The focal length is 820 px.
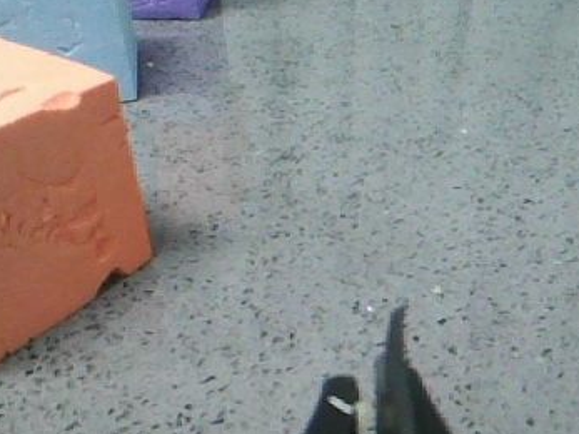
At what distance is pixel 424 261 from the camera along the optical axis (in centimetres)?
23.9

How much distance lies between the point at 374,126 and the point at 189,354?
13.4cm

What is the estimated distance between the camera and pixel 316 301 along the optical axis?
228 mm

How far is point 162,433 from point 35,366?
4.3cm

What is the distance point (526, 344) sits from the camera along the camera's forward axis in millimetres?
206

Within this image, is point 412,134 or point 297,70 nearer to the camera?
point 412,134

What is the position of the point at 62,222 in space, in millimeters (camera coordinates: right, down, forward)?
(-58, 1, 218)

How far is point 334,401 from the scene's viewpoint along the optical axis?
0.103m

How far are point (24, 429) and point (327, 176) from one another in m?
0.130

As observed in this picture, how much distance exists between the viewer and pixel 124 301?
234 mm

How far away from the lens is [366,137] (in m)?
0.305

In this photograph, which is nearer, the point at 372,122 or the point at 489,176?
the point at 489,176

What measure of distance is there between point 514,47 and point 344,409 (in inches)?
11.91

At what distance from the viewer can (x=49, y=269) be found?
0.219 m

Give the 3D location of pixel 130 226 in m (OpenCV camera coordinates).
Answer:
(-0.045, 0.003, 0.238)

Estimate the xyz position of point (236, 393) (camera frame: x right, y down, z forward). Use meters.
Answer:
(-0.013, 0.043, 0.201)

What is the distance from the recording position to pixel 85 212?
22.3 cm

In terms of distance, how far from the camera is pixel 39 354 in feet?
0.718

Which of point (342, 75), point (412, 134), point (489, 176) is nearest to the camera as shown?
point (489, 176)

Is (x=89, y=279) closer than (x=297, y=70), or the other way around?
(x=89, y=279)

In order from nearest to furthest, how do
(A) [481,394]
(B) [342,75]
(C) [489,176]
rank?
(A) [481,394]
(C) [489,176]
(B) [342,75]

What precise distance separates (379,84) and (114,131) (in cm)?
15.2

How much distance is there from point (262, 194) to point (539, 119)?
114 millimetres
